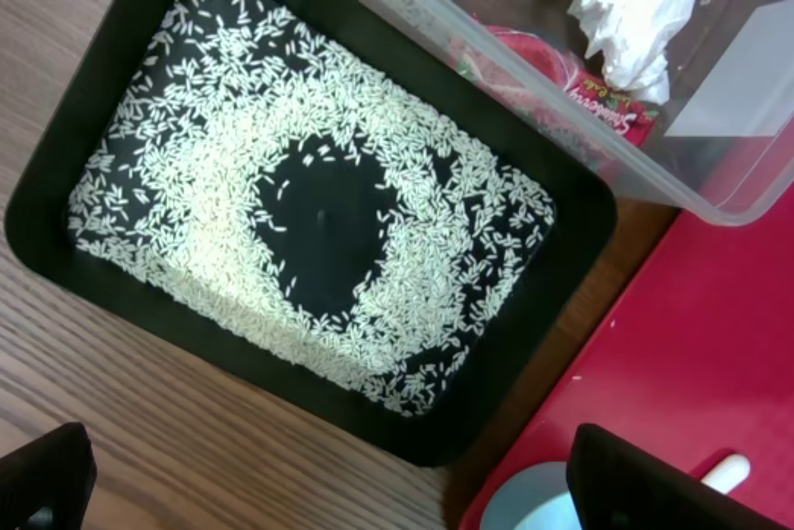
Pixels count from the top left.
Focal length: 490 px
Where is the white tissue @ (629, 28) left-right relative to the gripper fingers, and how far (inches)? Right by 5.9 in
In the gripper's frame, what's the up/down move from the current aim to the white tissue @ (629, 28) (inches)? Up by 3.0 in
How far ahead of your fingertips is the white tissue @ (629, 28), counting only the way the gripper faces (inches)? 8.2 in
